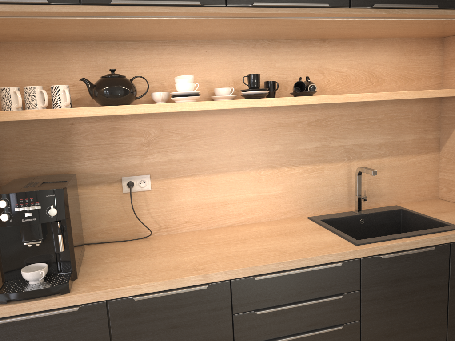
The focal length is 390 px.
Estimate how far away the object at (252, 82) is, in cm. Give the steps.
Edges: (242, 79), (260, 79)
Real span ≈ 8.9 cm
Span in the image = 260 - 242 = 18 px
Depth = focal length · real span / span in the image = 390 · 8.9 / 18 = 192.8 cm
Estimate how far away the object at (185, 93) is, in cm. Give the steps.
Edges: (171, 94), (199, 93)
Real span ≈ 13.8 cm
Span in the image = √((199 - 171)² + (94 - 93)²) = 28 px
Depth = focal length · real span / span in the image = 390 · 13.8 / 28 = 192.2 cm
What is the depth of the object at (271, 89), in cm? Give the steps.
Edges: (271, 80), (271, 97)
Real span ≈ 9.2 cm
Span in the image = 97 - 80 = 17 px
Depth = focal length · real span / span in the image = 390 · 9.2 / 17 = 211.1 cm
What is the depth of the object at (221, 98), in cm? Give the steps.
Edges: (210, 98), (236, 96)
Real span ≈ 13.7 cm
Span in the image = √((236 - 210)² + (98 - 96)²) = 26 px
Depth = focal length · real span / span in the image = 390 · 13.7 / 26 = 205.5 cm
